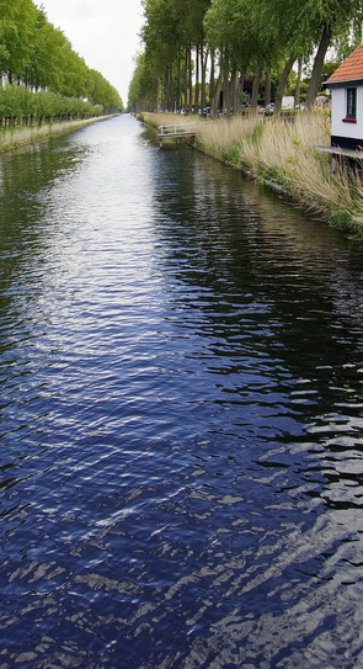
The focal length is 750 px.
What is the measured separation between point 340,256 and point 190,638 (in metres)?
14.8

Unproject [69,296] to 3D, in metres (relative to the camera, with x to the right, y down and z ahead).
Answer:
(-2.40, -0.79, 16.17)

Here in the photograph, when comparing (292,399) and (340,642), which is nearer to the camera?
(340,642)

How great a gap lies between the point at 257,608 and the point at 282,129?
29704 mm

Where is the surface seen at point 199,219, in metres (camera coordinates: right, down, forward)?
(0.56, -3.63, 25.09)

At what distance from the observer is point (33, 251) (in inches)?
810

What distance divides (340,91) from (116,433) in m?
21.6

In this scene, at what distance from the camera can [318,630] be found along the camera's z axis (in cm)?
546

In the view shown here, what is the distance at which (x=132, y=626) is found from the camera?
554cm

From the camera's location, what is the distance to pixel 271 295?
15560 mm

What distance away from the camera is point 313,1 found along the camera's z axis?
3537 cm

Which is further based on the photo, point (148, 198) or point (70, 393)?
point (148, 198)

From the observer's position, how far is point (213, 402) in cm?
1015

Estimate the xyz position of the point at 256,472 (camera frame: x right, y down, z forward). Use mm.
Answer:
(801, 1482, 8039)

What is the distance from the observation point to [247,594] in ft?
19.4

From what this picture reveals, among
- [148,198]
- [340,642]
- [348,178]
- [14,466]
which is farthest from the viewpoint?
[148,198]

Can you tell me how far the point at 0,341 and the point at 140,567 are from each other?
7323 millimetres

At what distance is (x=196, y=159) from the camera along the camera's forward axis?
157ft

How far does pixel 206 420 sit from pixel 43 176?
33.2 meters

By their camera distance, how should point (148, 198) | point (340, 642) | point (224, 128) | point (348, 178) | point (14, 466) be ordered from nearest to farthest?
point (340, 642)
point (14, 466)
point (348, 178)
point (148, 198)
point (224, 128)

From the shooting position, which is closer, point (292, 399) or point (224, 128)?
point (292, 399)

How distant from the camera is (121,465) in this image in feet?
27.0

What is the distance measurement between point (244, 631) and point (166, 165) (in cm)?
4140
